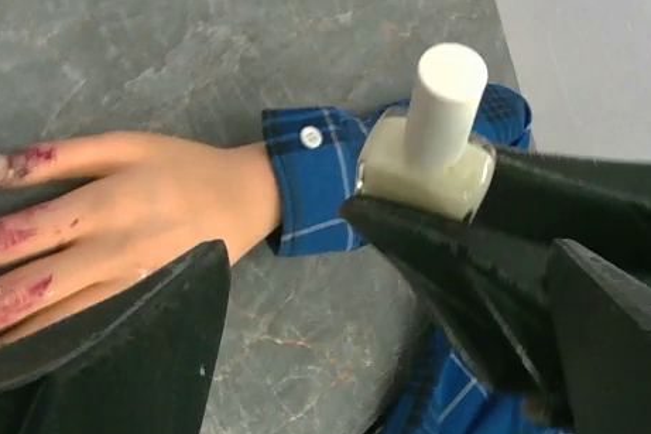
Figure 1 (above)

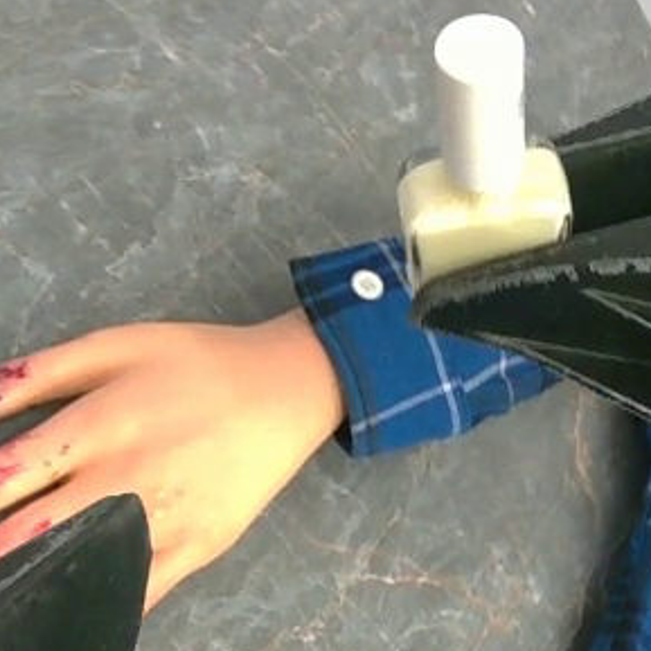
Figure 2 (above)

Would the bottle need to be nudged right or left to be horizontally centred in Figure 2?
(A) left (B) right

(A)

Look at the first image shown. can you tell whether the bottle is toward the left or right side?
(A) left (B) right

(B)

